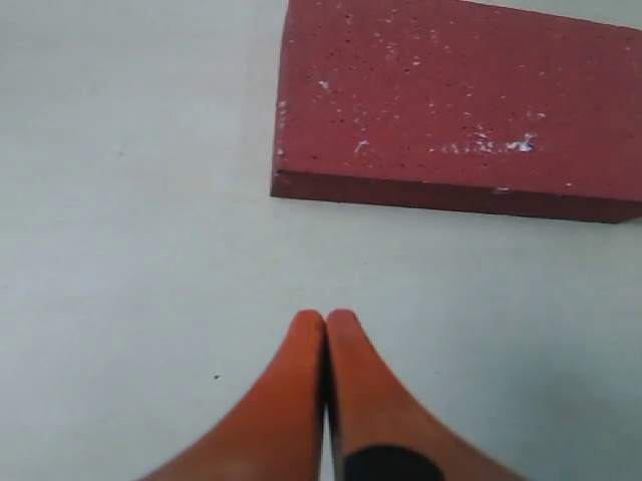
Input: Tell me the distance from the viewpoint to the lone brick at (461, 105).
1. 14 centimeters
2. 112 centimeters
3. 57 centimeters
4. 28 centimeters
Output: 4.
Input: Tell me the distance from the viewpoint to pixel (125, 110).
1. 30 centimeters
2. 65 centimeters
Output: 1.
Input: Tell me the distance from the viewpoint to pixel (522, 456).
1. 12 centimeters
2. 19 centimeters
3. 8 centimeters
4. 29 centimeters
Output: 4.
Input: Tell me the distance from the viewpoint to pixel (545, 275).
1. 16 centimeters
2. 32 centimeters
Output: 2.
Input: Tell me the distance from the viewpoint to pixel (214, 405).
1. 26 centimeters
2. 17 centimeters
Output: 1.
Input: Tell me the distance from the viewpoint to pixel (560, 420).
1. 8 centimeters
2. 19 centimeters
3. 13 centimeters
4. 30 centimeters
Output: 4.
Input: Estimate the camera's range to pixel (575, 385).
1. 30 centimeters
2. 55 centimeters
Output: 1.
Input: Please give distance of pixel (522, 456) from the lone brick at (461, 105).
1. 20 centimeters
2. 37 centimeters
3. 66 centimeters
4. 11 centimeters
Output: 1.
